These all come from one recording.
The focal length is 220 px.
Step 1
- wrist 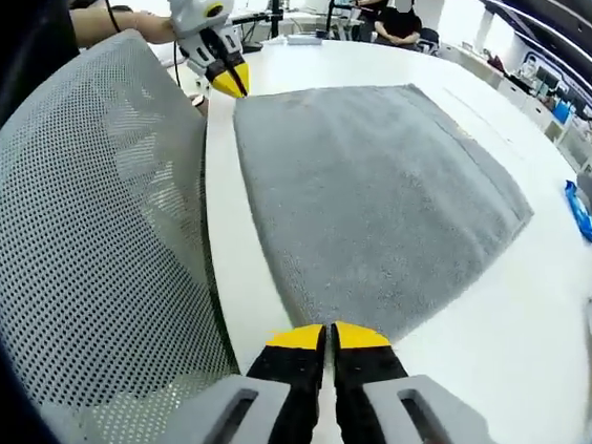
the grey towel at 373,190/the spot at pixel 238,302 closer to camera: the spot at pixel 238,302
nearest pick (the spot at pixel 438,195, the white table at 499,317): the white table at 499,317
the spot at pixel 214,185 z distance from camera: 8.4 in
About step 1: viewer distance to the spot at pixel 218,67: 9.1 in
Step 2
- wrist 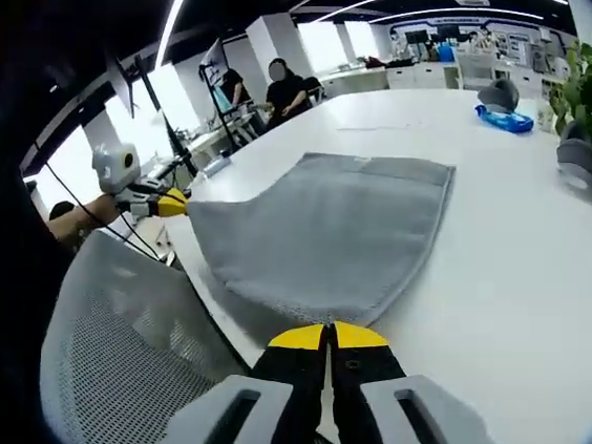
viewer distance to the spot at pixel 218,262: 11.5 in
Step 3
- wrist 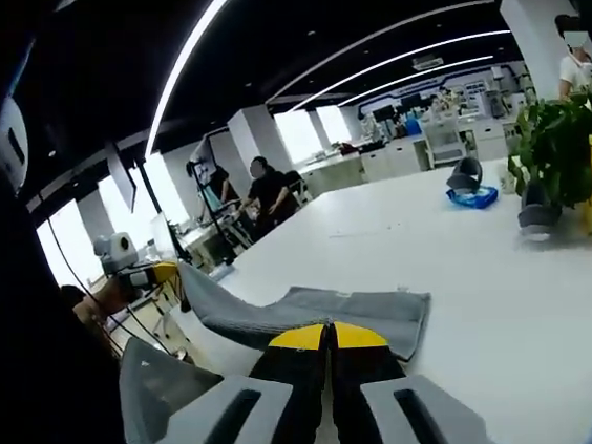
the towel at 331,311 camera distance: 16.3 in
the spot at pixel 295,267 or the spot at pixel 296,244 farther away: the spot at pixel 296,244
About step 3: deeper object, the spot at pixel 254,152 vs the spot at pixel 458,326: the spot at pixel 254,152
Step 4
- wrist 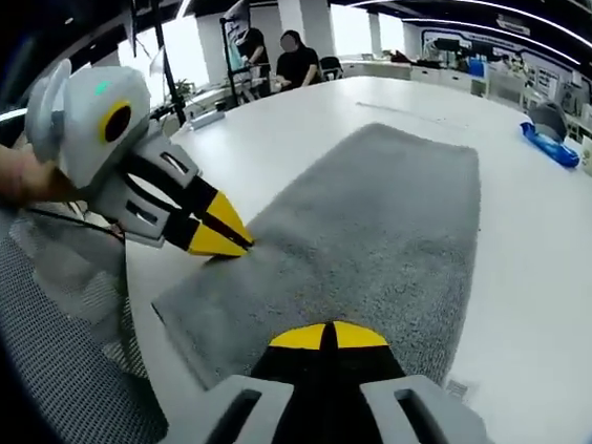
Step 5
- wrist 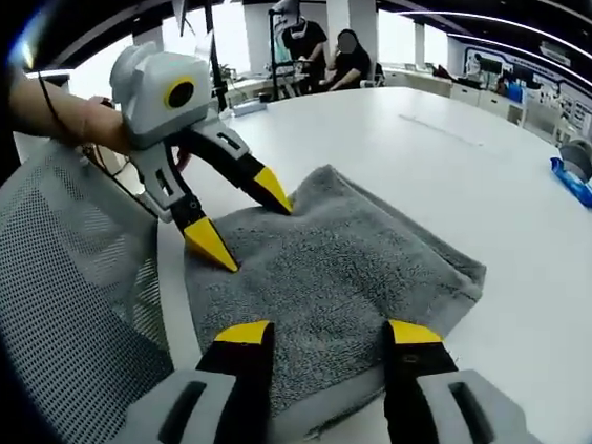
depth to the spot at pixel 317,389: 3.4 in
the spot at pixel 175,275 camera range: 7.5 in
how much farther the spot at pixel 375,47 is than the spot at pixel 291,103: 98.9 in
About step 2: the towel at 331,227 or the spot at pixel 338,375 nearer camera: the spot at pixel 338,375
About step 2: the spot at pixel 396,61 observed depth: 84.2 in
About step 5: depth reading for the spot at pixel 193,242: 5.9 in
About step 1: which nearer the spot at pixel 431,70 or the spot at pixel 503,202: the spot at pixel 503,202
